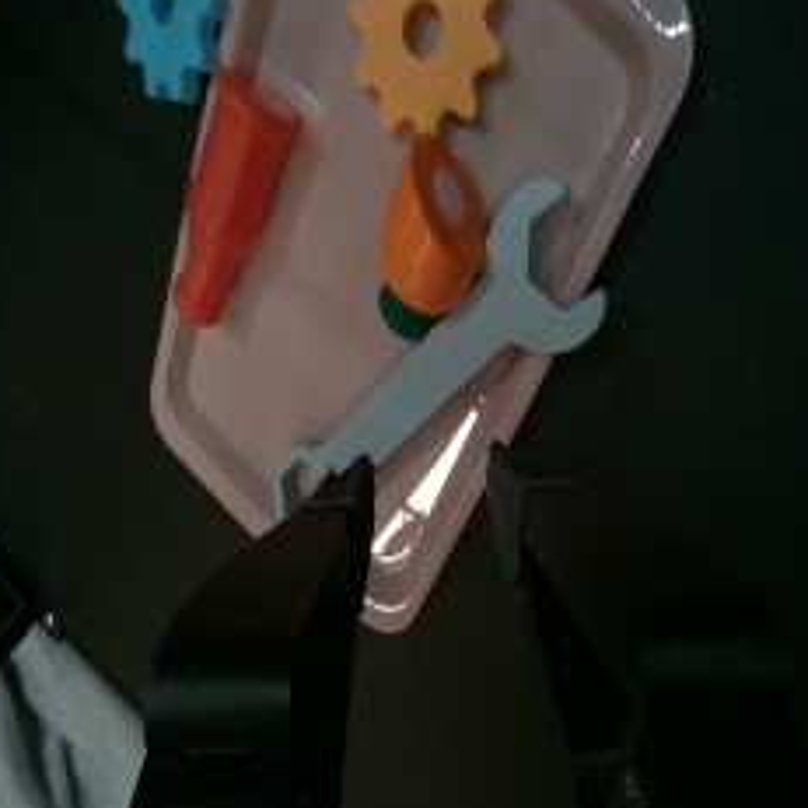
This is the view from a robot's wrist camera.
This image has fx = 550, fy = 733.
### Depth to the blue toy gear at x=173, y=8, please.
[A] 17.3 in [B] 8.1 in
B

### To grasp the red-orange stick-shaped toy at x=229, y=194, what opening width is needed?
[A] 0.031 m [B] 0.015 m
A

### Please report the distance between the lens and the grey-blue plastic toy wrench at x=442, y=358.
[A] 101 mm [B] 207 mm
B

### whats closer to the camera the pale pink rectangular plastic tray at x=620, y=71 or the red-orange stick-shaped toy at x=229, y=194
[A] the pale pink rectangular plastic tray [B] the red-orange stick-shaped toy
A

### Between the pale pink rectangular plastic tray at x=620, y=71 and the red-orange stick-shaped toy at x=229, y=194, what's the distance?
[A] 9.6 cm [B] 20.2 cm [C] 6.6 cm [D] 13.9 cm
D

